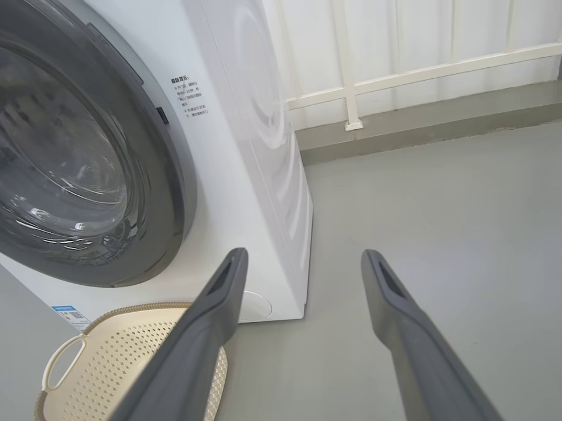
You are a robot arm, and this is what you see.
Input: Please report the distance between the lens and the spot at pixel column 555, row 337. Measure in millimetres. No need to be exact.
Output: Around 433 mm.
Input: Say the depth of the spot at pixel column 363, row 164. Measure in millimetres. No need to be exact.
Output: Around 1113 mm.
Input: The spot at pixel column 555, row 337 is how far from the spot at pixel column 235, row 100 (millimetres)? No need to be exact.
Output: ~640 mm
Input: Estimate the distance between the camera and the spot at pixel column 235, row 100. Measure in millimetres. No need to be exact.
Output: It's about 402 mm away.
Input: camera to the spot at pixel column 476, row 56 longer than camera to the spot at pixel column 284, row 231?
Output: yes
Input: In terms of depth, which comes first from the camera: the spot at pixel column 124, row 107 or the spot at pixel column 442, row 49?
Output: The spot at pixel column 124, row 107 sits closer.
